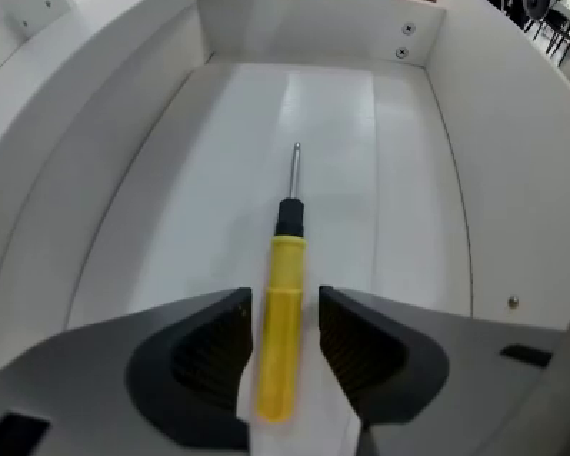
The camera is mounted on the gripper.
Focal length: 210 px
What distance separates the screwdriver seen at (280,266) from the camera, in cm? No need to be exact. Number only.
11

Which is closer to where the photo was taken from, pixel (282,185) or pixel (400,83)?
pixel (282,185)

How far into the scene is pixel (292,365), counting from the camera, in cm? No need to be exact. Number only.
10

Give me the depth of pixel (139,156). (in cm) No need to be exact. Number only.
15

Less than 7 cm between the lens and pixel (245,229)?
no

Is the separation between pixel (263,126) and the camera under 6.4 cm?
no

